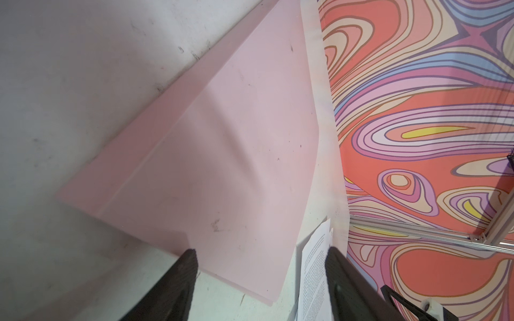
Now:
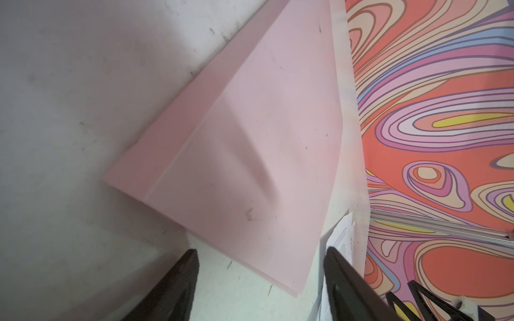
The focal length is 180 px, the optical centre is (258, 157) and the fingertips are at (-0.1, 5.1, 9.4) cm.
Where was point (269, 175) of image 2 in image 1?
[239, 186]
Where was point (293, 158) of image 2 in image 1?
[264, 169]
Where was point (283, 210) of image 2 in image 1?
[254, 219]
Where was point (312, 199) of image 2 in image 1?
[285, 208]
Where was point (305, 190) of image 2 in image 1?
[278, 199]
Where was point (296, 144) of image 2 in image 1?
[266, 155]
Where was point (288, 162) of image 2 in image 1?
[258, 173]
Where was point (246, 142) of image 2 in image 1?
[212, 155]
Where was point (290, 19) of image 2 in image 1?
[259, 39]
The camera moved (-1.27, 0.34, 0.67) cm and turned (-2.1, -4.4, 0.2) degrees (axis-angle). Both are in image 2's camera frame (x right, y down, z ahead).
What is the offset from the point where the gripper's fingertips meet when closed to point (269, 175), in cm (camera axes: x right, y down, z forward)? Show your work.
In image 1: (239, 186)
Lens distortion: small
Corrected for the turn = (239, 186) rotated by (2.1, 4.4, -0.2) degrees = (253, 179)
Parallax in x = 253 - 269 = -16 px
Pixels from centre = 253 - 258 = -5 px
Depth = (focal length × move right - pixels from centre × move ahead) / parallax = (180 × (-1.27) - (-5) × 0.67) / (-16) = (-228.6 - (-3.35)) / (-16) = -225.25 / (-16) = 14.1 cm
Right of the camera = (x - centre x) × depth / focal length = (269 - 258) × 14.1 / 180 = 0.9 cm
Down from the camera = (y - centre y) × depth / focal length = (175 - 157) × 14.1 / 180 = 1.4 cm
Offset = (right, down, depth) - fingertips = (0.9, 1.4, 14.1) - (-0.1, 5.1, 9.4) = (1.0, -3.7, 4.7) cm
Between the fingers? no
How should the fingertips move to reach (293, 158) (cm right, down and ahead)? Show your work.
In image 1: (264, 169)
Lens distortion: small
Corrected for the turn = (264, 169) rotated by (2.1, 4.4, -0.2) degrees = (278, 162)
Parallax in x = 278 - 293 = -15 px
Pixels from centre = 278 - 258 = 20 px
Depth = (focal length × move right - pixels from centre × move ahead) / parallax = (180 × (-1.27) - 20 × 0.67) / (-15) = (-228.6 - 13.4) / (-15) = -242 / (-15) = 16.1 cm
Right of the camera = (x - centre x) × depth / focal length = (293 - 258) × 16.1 / 180 = 3.1 cm
Down from the camera = (y - centre y) × depth / focal length = (158 - 157) × 16.1 / 180 = 0.1 cm
Offset = (right, down, depth) - fingertips = (3.1, 0.1, 16.1) - (-0.1, 5.1, 9.4) = (3.2, -5.0, 6.7) cm
Between the fingers? no
